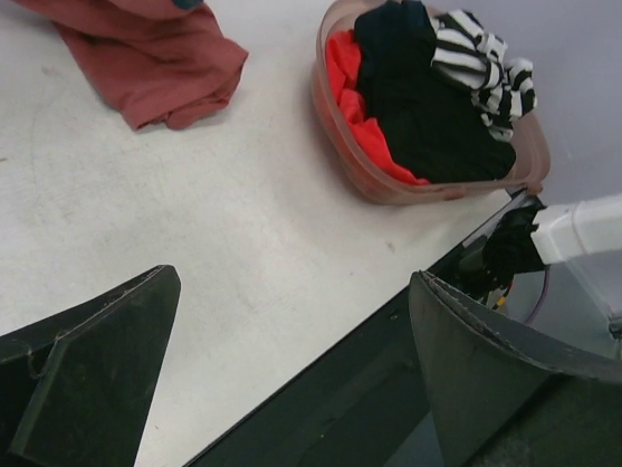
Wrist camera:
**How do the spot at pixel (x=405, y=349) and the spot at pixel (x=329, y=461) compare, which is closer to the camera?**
spot at pixel (x=329, y=461)

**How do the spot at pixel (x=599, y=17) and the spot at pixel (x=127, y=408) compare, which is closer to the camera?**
spot at pixel (x=127, y=408)

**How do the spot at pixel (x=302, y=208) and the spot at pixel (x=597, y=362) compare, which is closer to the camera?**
spot at pixel (x=597, y=362)

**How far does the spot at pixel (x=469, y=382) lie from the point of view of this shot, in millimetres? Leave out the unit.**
94

